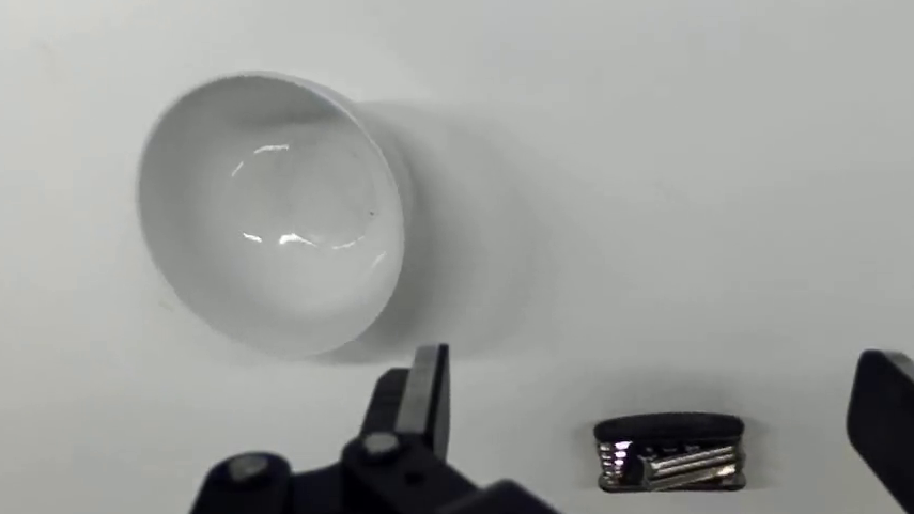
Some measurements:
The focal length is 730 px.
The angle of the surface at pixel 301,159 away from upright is 76°.
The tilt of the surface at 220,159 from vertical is 27°.
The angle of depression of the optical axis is 68°.
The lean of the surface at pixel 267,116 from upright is 28°.
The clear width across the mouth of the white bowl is 5.3 inches.
